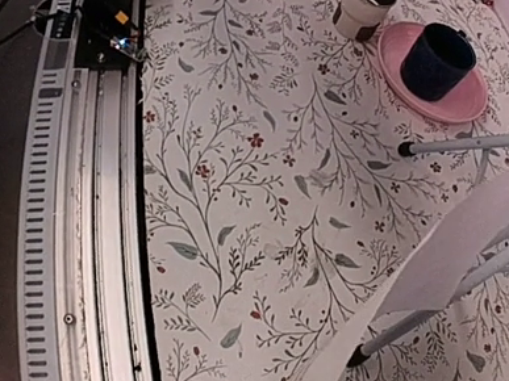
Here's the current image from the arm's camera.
- As a shutter curtain closes across the frame starting from the left, which is hidden last, the dark blue cup seen at [436, 71] or the small white cup seen at [359, 15]?
- the dark blue cup
- To bring the dark blue cup seen at [436, 71] into the middle of the view after focusing on the small white cup seen at [359, 15], should I tell the operator to pan right or left?
- right
